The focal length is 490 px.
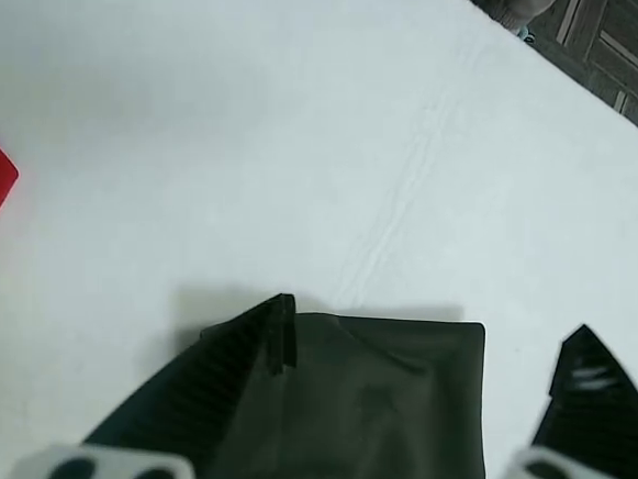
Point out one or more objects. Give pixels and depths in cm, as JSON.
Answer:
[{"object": "dark green shirt", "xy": [368, 407], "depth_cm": 23.5}]

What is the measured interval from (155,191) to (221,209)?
3.1 centimetres

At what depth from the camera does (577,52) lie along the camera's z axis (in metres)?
1.204

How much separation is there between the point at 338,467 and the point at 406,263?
108 mm

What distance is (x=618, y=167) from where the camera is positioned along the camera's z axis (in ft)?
1.038

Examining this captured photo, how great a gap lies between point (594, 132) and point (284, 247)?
213 millimetres

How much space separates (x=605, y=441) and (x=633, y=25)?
153.4 centimetres

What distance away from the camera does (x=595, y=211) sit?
1.014 feet

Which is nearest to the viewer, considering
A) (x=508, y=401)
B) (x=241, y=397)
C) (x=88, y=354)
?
(x=241, y=397)

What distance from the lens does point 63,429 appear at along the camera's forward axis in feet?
0.710

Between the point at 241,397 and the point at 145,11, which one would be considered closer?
the point at 241,397

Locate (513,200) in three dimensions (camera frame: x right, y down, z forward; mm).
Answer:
(115, -23, 292)

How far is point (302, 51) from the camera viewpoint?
25.8 cm

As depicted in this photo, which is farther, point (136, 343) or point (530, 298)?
point (530, 298)

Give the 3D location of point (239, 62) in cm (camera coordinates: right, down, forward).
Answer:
(-3.9, -8.8, 24.8)

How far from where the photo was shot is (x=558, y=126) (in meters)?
0.304

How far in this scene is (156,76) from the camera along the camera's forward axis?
23.6 centimetres

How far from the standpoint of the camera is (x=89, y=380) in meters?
0.221
